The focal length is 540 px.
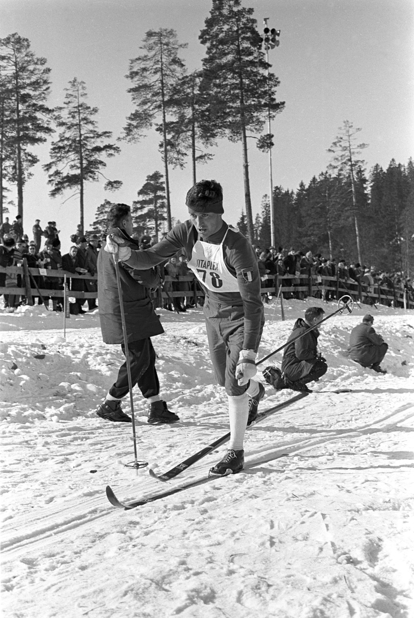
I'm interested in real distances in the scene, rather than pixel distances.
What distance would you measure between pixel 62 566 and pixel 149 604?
22.1 inches

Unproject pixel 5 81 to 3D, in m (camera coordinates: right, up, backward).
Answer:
(-8.33, 9.41, -22.17)

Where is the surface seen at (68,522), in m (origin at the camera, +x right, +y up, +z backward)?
(-0.77, -1.19, -2.99)

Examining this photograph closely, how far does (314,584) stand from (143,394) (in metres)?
3.62

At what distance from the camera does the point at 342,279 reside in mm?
22625

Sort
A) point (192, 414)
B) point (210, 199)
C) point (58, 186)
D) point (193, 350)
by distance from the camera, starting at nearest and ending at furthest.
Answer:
point (210, 199)
point (192, 414)
point (193, 350)
point (58, 186)

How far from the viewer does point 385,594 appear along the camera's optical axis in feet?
7.01

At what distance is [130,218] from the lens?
5.48m

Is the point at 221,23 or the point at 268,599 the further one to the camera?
the point at 221,23

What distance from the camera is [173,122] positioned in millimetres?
24812

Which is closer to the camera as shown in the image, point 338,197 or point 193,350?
point 193,350

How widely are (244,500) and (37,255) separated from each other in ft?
36.0

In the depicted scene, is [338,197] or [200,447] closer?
[200,447]

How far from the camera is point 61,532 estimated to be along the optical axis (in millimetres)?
2854

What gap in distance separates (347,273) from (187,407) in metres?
18.0

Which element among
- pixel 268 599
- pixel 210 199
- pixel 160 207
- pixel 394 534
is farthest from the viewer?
pixel 160 207

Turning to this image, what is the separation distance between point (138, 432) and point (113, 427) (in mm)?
309

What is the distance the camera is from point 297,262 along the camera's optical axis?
66.3 ft

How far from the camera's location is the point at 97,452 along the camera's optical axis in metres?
4.51

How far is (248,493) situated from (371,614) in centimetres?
143

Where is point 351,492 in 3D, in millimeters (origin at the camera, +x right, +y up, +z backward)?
(903, -1147, -3346)

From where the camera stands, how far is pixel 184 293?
1490 cm

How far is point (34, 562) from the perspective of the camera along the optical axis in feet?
8.11
